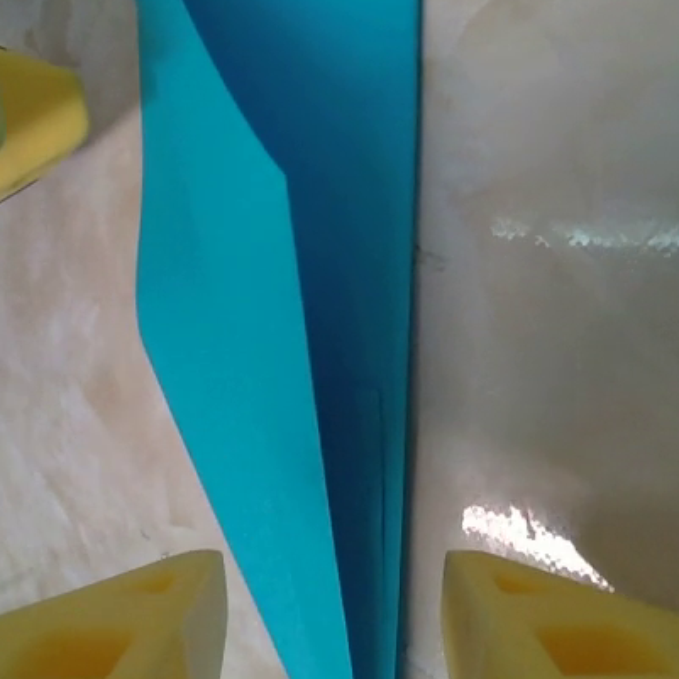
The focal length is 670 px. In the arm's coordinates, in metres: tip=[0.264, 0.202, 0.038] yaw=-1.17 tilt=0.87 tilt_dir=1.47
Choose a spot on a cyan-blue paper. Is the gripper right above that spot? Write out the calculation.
Cyan-blue paper: at (281, 19)
Spot straight below the gripper: (455, 530)
Error right in the image ≈ -0.035 m
Error up in the image ≈ 0.092 m
Image right, in the arm's axes = (cos(yaw), sin(yaw)) = (cos(-1.17), sin(-1.17)) = (0.390, -0.921)
Image up, in the arm's axes = (-sin(yaw), cos(yaw)) = (0.921, 0.390)
Move = error right × image right + error up × image up = -0.035 × (0.390, -0.921) + 0.092 × (0.921, 0.390) = (0.071, 0.068) m
Goal = tip + move = (0.264, 0.202) + (0.071, 0.068) = (0.335, 0.270) m
Distance to move = √(0.071² + 0.068²) = 0.098 m
Lined up (within 0.02 m)? 0.098 ≥ 0.02, so no
